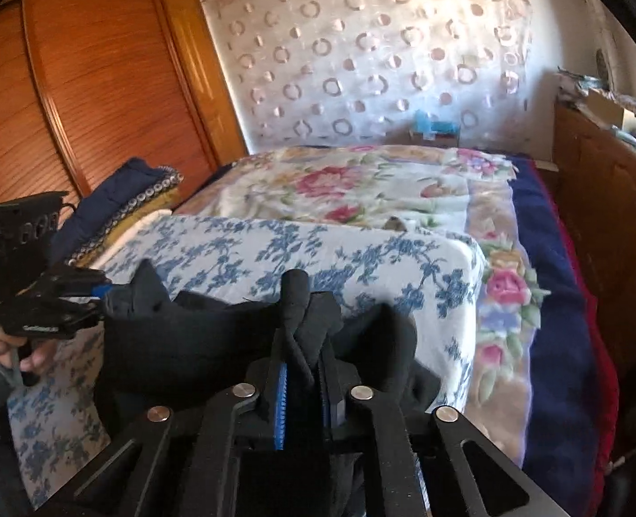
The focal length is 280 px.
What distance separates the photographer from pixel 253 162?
1355mm

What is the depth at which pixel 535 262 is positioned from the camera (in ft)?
1.721

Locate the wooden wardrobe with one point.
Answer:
(59, 101)

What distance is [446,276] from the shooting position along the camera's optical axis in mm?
223

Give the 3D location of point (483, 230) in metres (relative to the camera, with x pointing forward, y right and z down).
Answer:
(0.663, 0.455, -0.080)

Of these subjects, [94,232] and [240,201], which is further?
[240,201]

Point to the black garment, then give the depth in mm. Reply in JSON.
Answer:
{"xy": [190, 340], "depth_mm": 147}

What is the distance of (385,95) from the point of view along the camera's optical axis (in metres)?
1.611

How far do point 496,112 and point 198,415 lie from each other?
2.013 metres

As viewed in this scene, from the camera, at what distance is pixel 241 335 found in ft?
0.499

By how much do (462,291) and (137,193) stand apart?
0.518 metres

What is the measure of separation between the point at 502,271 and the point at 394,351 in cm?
55.5

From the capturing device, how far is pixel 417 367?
0.153 meters

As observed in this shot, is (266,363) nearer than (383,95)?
Yes

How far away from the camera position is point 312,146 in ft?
4.632

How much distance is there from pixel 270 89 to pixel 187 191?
3.950 ft

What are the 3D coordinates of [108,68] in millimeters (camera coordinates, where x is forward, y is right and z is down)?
(685, -837, -796)

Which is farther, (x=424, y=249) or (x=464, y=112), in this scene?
(x=464, y=112)

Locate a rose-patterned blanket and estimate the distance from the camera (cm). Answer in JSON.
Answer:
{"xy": [352, 188], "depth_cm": 99.3}

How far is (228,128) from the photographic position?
205.2 centimetres
